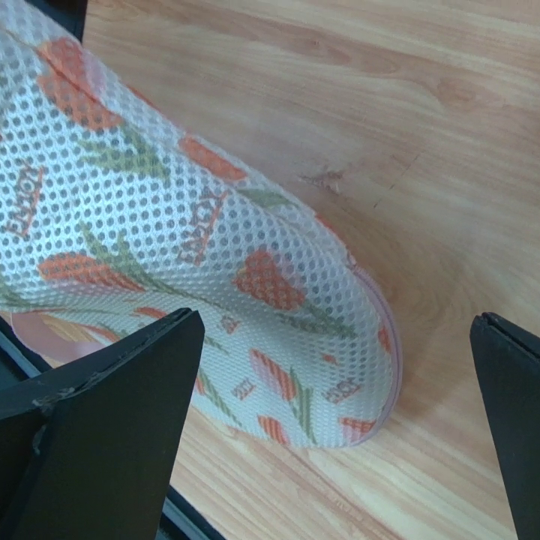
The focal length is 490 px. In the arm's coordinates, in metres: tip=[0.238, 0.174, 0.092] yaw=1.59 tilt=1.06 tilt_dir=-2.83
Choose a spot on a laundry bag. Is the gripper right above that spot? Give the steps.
Laundry bag: pixel (60, 211)
Spot straight below the gripper: (369, 323)
Offset right in the image ≈ -0.066 m
Offset up in the image ≈ 0.033 m
Image right, in the arm's axes = (cos(yaw), sin(yaw)) = (cos(1.59), sin(1.59)) = (-0.019, 1.000)
Image up, in the arm's axes = (-sin(yaw), cos(yaw)) = (-1.000, -0.019)
Move = offset right × image right + offset up × image up = -0.066 × (-0.019, 1.000) + 0.033 × (-1.000, -0.019) = (-0.032, -0.067) m
Target = tip + move = (0.238, 0.174) + (-0.032, -0.067) = (0.206, 0.107) m
Length of the move = √((-0.032)² + (-0.067)²) = 0.074 m
Lined up (within 0.02 m)? 0.074 ≥ 0.02, so no
